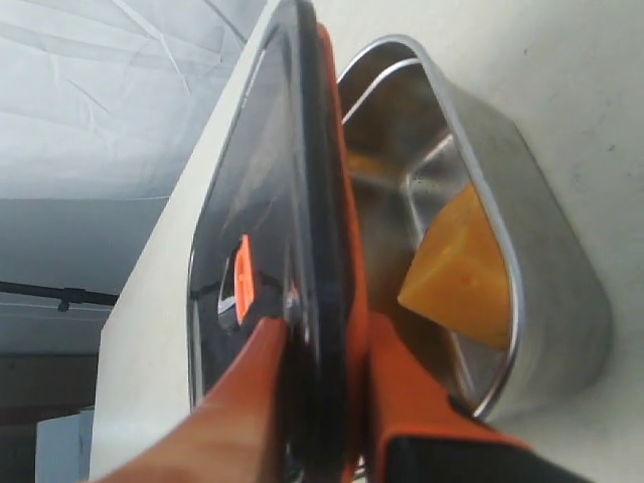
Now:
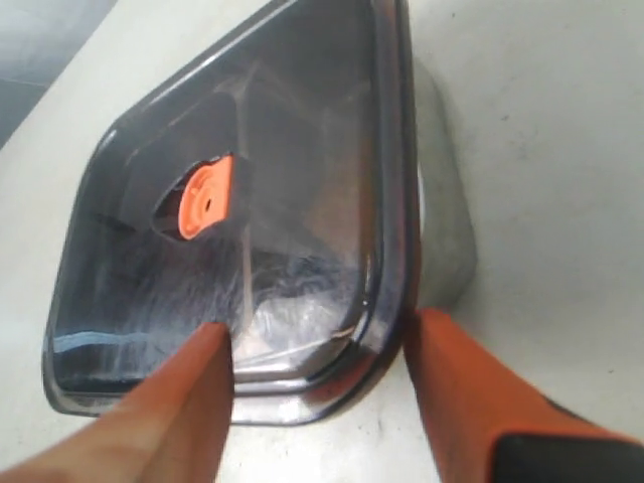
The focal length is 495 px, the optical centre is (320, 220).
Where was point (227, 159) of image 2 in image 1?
moved
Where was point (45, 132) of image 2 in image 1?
[169, 239]
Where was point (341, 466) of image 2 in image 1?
out of view
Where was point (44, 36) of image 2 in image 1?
[158, 156]
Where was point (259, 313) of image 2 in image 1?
moved
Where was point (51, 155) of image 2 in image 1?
[175, 260]
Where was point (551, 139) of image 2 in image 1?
out of view
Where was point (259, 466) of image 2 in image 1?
out of view
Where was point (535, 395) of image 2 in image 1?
on the gripper
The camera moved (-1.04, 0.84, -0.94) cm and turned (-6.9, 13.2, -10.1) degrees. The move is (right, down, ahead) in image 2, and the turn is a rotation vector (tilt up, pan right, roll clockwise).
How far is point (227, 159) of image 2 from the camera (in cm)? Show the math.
In image 1: it moved, so can't triangulate
Depth ≈ 18.7 cm
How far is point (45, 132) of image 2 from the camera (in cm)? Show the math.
In image 1: (169, 239)
Lens distortion: small
With the camera's turn undone = (169, 239) rotated by (6.9, -13.2, 10.1) degrees = (36, 137)
Shift in x = 36 - 45 = -9 px, too small to triangulate
Depth ≈ 63.4 cm
